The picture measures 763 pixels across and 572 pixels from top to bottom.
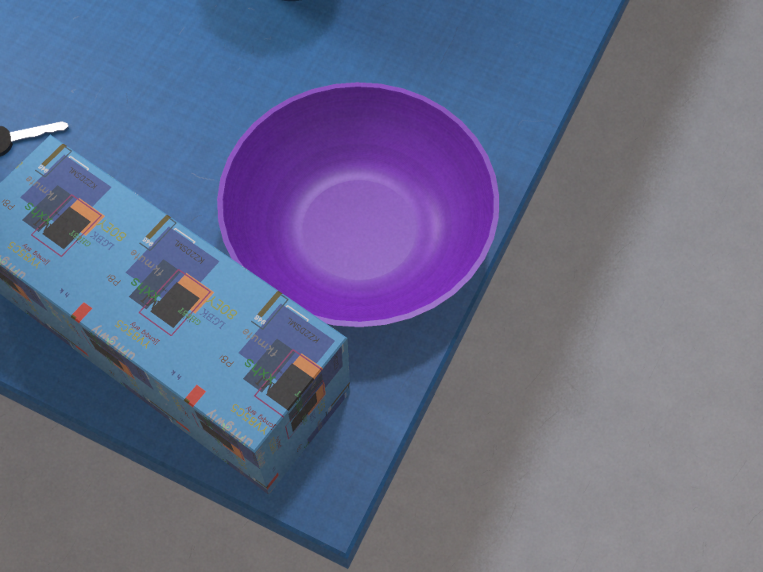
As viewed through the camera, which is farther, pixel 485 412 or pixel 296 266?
pixel 485 412

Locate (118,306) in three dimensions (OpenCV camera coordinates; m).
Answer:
(-0.125, 0.010, 0.500)

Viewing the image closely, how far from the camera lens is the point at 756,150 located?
1.47 metres

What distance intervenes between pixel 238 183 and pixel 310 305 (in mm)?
82

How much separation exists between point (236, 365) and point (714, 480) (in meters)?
0.93

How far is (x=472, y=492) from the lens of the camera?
1.25 m

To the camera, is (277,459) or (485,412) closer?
(277,459)

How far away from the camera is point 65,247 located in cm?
51.3

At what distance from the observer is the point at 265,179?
59.9 cm

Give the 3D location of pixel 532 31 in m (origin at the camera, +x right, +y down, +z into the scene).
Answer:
(0.096, -0.162, 0.669)

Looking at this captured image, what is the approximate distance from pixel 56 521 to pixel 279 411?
0.85 metres

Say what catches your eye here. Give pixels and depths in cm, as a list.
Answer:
- bowl (359, 202): 60.9 cm

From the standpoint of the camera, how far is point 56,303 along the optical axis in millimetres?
500

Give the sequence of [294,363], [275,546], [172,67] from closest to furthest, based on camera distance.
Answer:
[294,363] < [172,67] < [275,546]

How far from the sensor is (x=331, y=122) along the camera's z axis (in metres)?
0.61

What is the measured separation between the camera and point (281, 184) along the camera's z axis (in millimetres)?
605

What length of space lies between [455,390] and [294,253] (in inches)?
29.28

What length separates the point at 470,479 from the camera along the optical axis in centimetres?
125.9
